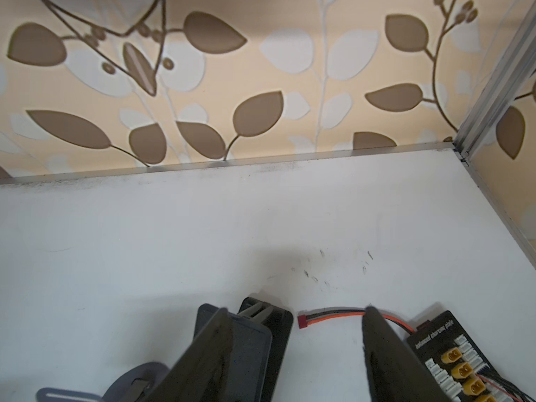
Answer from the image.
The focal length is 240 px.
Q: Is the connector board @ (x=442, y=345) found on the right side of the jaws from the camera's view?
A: Yes
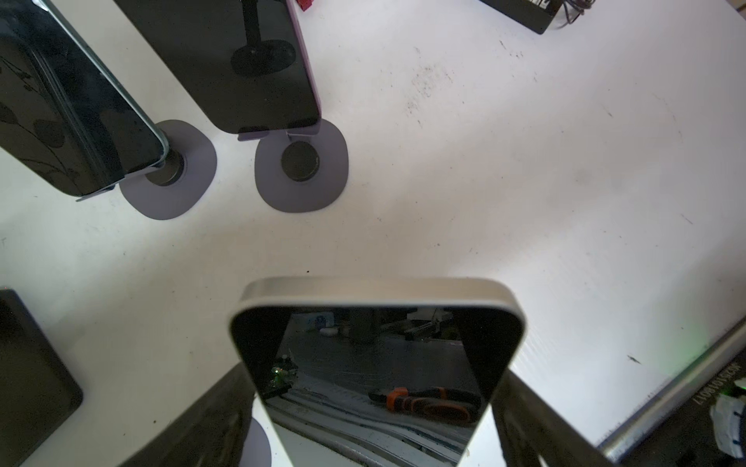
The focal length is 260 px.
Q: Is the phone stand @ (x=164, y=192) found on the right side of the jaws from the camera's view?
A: No
